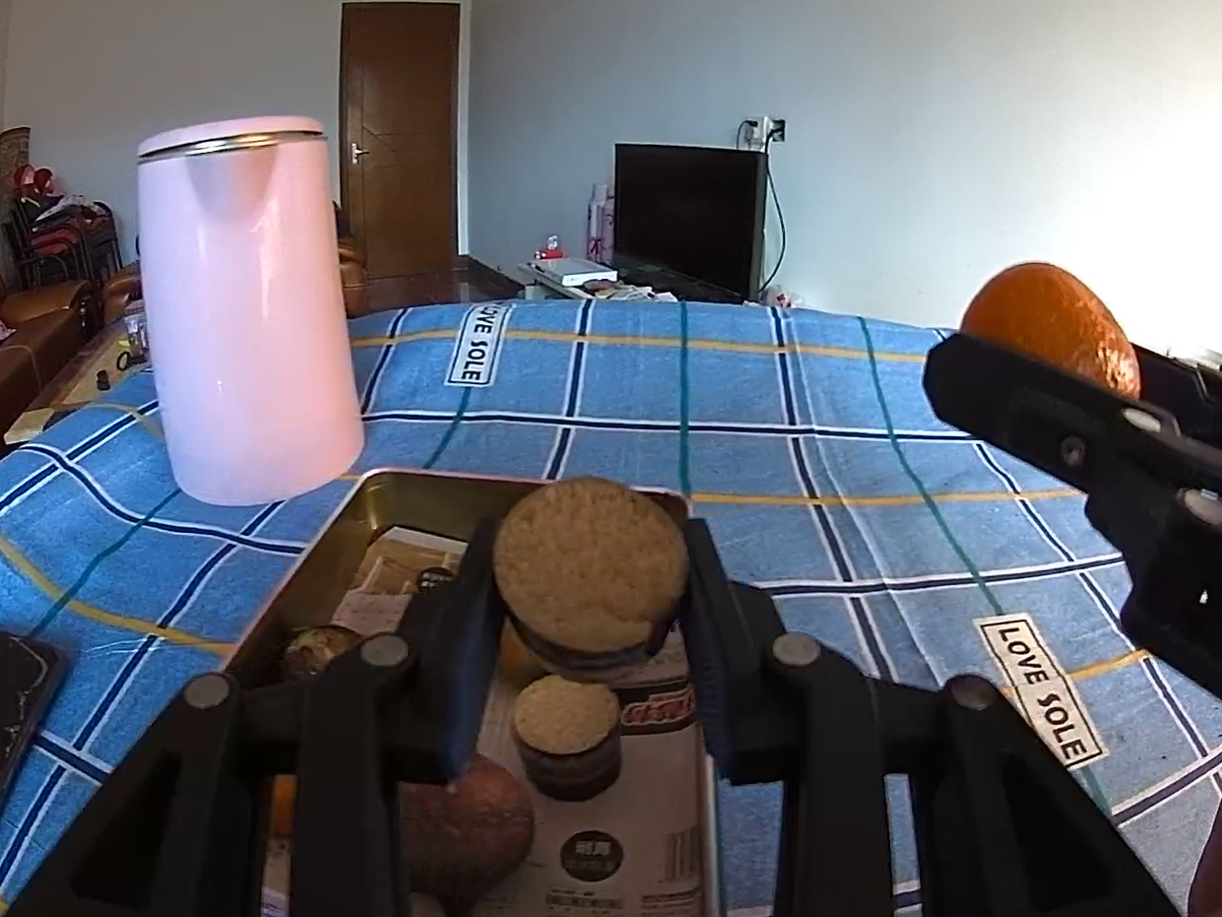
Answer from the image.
<question>which one closer to camera, the open metal tin or the orange?
Options: the orange | the open metal tin</question>
<answer>the orange</answer>
<question>Give your best guess for how wide the round sandwich biscuit is.
Options: 1.7cm | 0.5cm | 0.9cm | 3.2cm</question>
<answer>3.2cm</answer>
<question>What's the camera's distance to the brown fruit?
Options: 11.6cm | 23.8cm</question>
<answer>11.6cm</answer>
<question>I need to know which is nearer the camera, the round sandwich biscuit or the tall pink kettle.
Options: the round sandwich biscuit | the tall pink kettle</question>
<answer>the round sandwich biscuit</answer>
